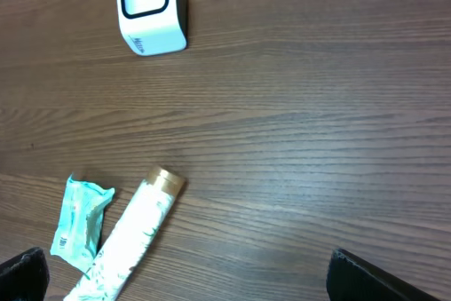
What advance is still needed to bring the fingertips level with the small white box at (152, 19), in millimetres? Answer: Approximately 363 mm.
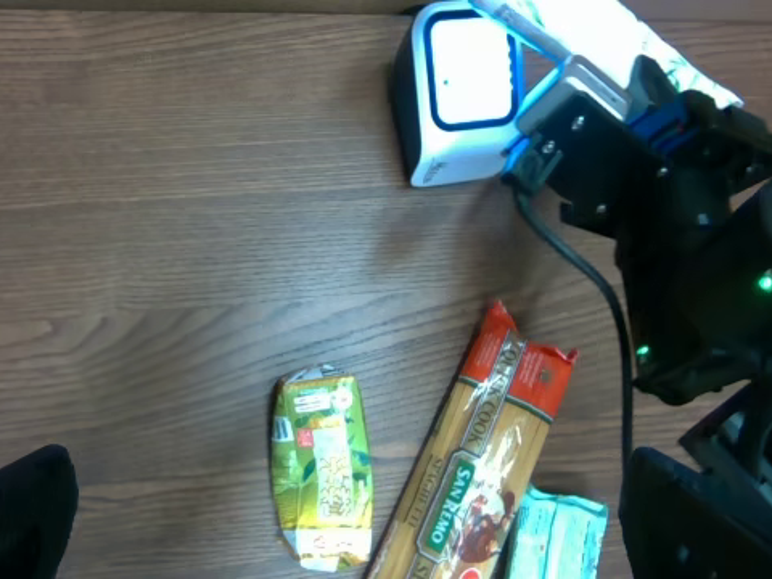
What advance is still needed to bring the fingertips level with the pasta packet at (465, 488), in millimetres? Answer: Approximately 209 mm.
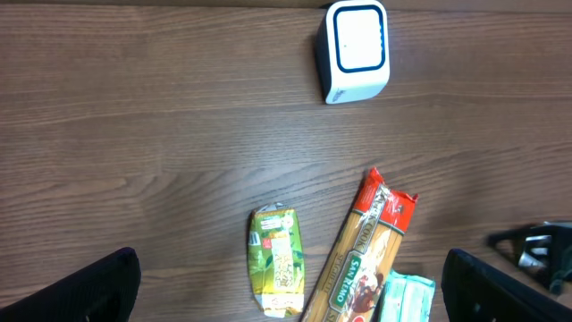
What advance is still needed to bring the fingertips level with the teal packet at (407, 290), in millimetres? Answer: Approximately 212 mm.
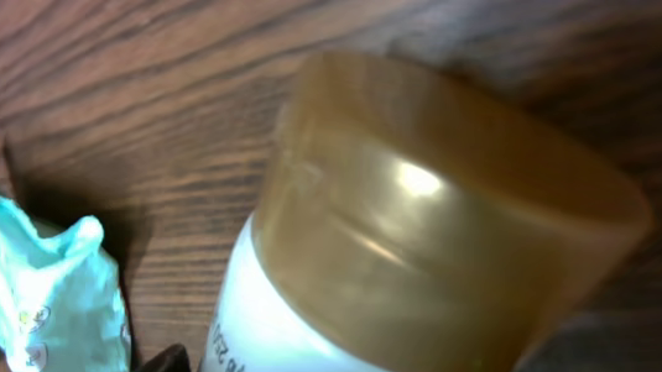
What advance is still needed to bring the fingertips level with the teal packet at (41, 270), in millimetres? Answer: Approximately 31 mm.
